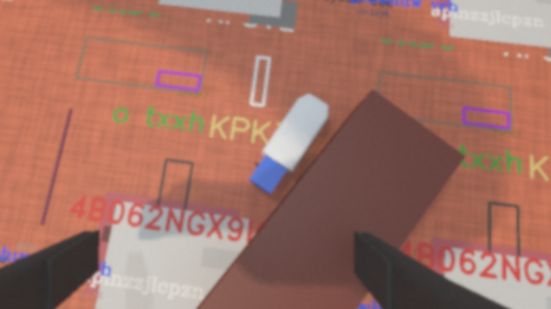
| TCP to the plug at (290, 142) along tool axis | 0.029 meters. |
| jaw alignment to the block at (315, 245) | 0.040 meters to the right, then 0.000 meters up. |
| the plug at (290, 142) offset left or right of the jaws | 0.031 meters to the right. |
